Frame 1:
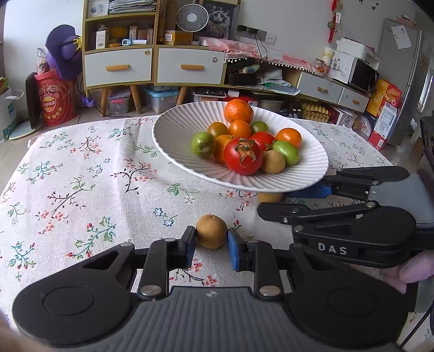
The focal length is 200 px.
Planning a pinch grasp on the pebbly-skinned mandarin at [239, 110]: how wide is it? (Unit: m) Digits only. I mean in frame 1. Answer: 0.041
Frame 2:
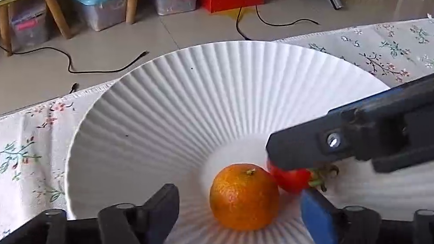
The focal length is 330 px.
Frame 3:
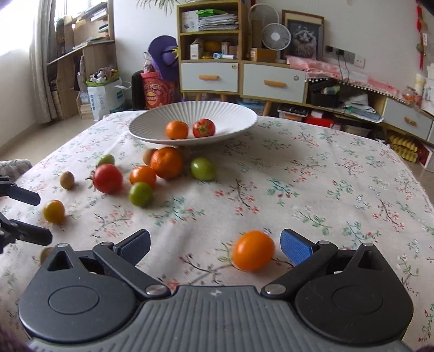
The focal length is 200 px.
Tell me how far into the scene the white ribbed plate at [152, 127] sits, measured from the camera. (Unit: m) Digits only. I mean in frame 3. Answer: 0.322
